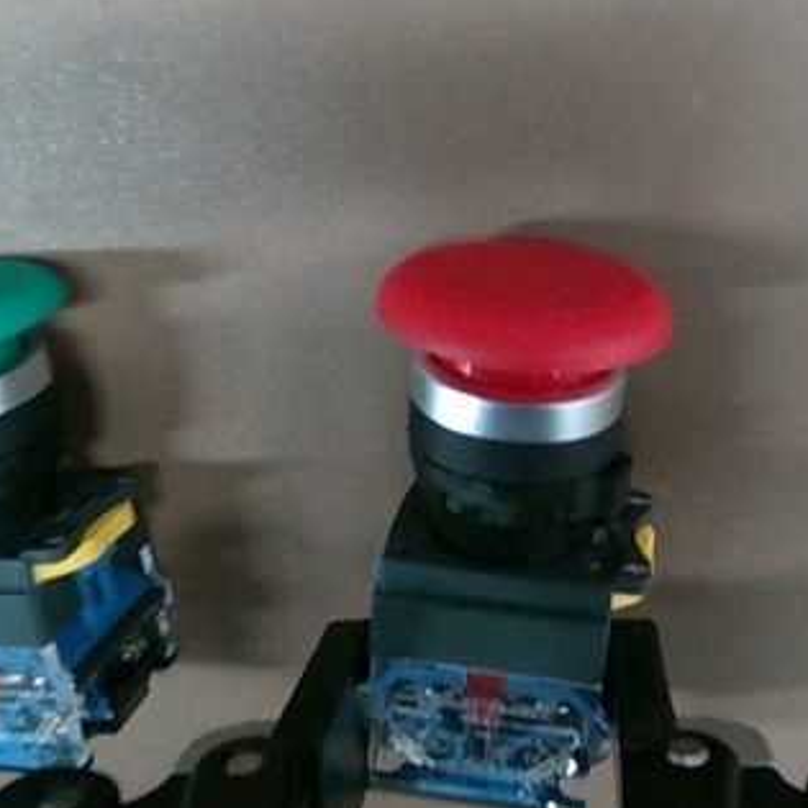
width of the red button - 3.8cm
